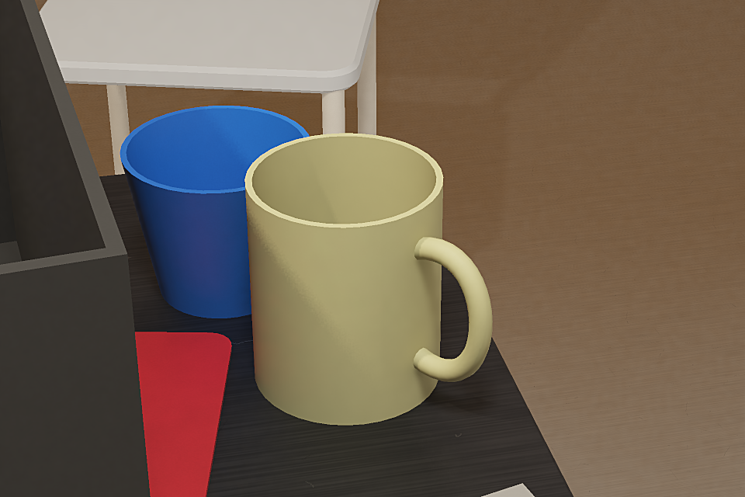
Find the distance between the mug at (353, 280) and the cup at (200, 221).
0.11 metres
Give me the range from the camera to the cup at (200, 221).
The camera is 0.77 metres from the cup at (200, 221).
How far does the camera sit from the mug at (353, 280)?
Looks like 0.70 metres.
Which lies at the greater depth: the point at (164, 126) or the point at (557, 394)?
The point at (557, 394) is deeper.
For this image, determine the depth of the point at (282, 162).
The point at (282, 162) sits about 0.75 metres away.
